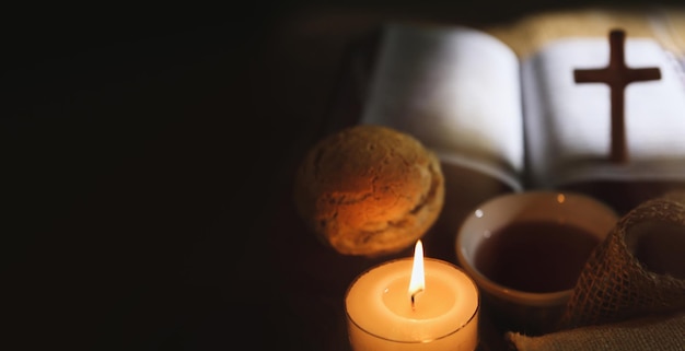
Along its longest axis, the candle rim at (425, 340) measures 0.056 meters.
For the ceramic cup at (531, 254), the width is 0.076 meters.
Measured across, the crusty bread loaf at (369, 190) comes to 0.074 meters.
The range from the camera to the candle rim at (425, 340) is 0.417 meters.
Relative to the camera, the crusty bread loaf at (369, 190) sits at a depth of 0.488 meters.
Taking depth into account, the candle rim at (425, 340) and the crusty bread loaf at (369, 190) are 0.096 meters apart.
